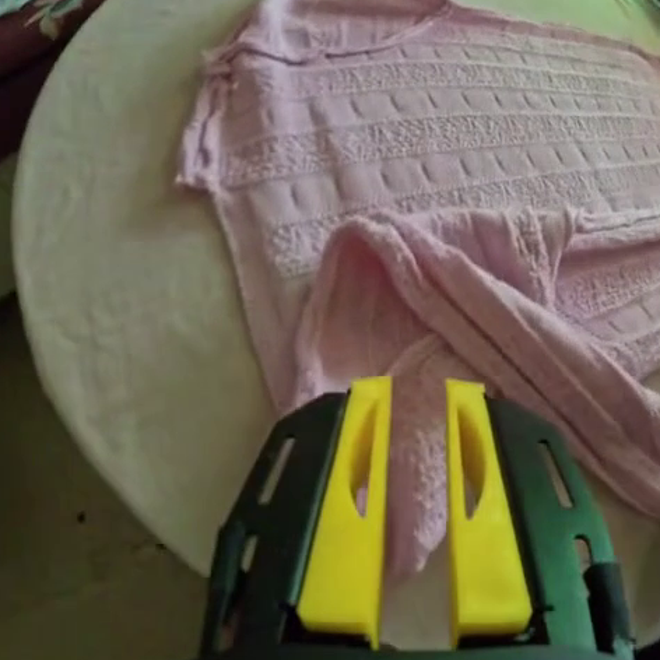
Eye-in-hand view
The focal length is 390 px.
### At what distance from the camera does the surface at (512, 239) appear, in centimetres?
It's about 22.2 centimetres away.

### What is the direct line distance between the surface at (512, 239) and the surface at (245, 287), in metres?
Close to 0.162 metres.

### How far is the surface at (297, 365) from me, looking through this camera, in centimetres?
Estimated at 21.1 centimetres.

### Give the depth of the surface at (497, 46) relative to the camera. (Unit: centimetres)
That's 31.9 centimetres.

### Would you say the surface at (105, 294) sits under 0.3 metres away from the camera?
Yes

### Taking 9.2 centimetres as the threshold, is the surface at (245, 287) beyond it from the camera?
Yes

